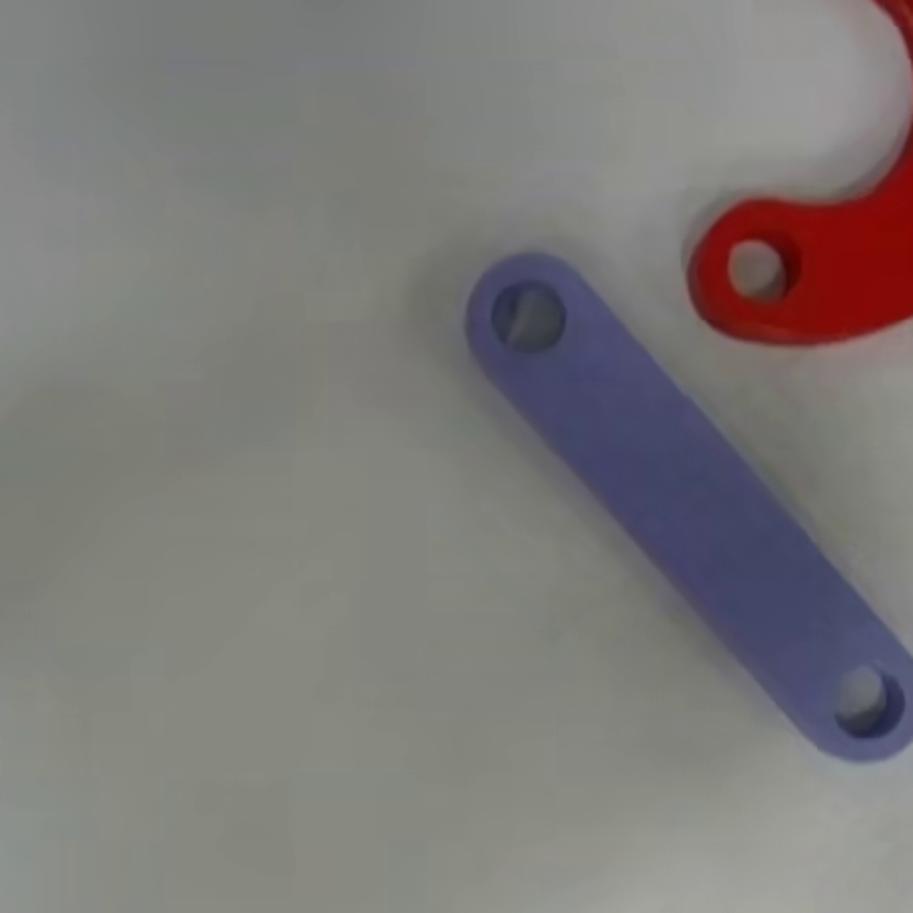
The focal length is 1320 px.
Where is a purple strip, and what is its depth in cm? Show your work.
Pixel: (689, 510)
Edges: (486, 271), (902, 746)
Span in pixels = √((902 − 486)² + (746 − 271)²) = 631 px
True span ≈ 8.7 cm
Distance = focal length × true span / span in pixels = 1320 × 8.7 / 631 = 18.2 cm
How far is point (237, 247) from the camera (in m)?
0.18
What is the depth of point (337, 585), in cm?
18.9
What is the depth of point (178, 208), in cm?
18.5
